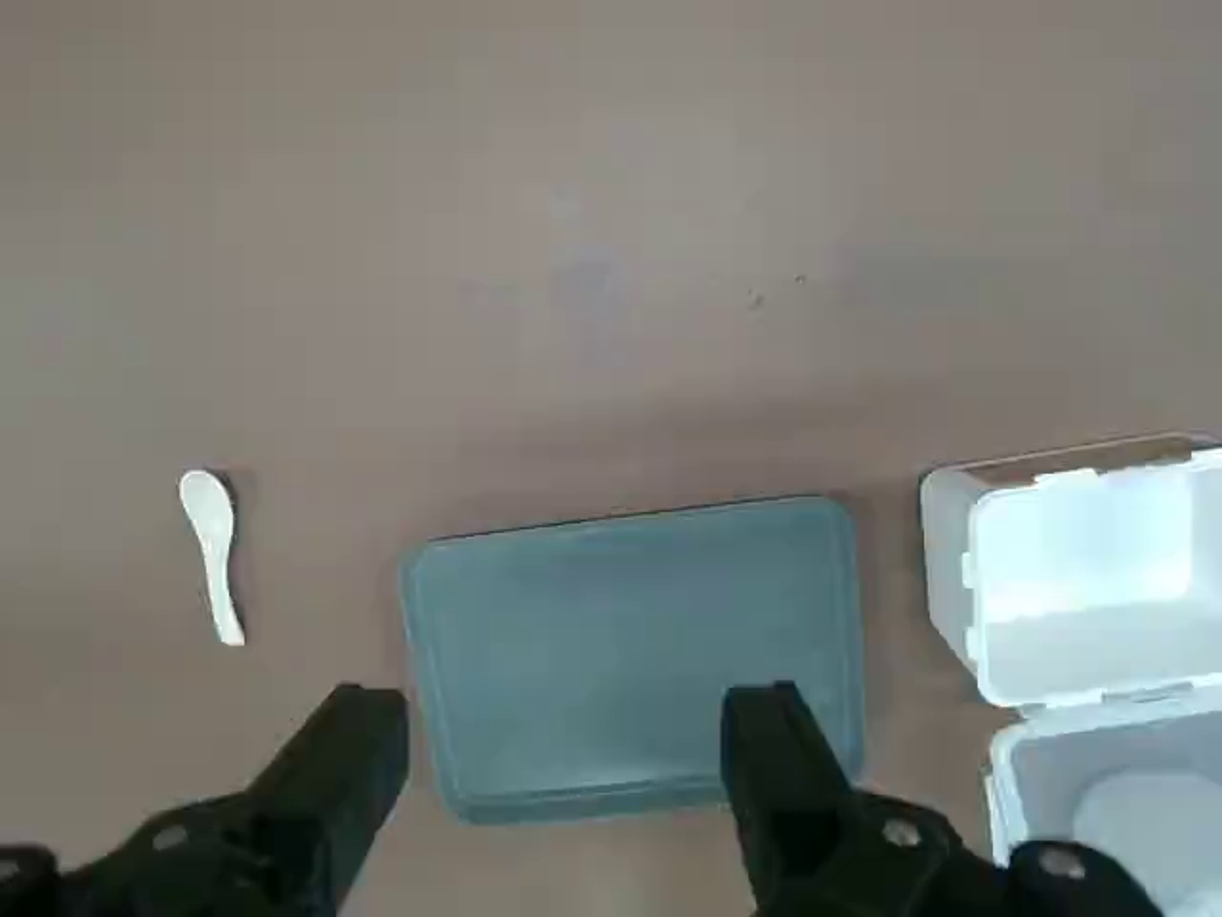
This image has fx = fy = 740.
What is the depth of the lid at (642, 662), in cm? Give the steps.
Physical span: about 35.5 cm
Endpoints: (418, 690), (860, 635)
Span in the image = sqrt((860 - 418)^2 + (690 - 635)^2) = 445 px
Distance from the camera = focal length * physical span / span in the image = 740 * 35.5 / 445 = 59.0 cm
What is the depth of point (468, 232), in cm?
53.1
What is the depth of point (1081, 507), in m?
0.554
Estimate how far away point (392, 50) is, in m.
0.507
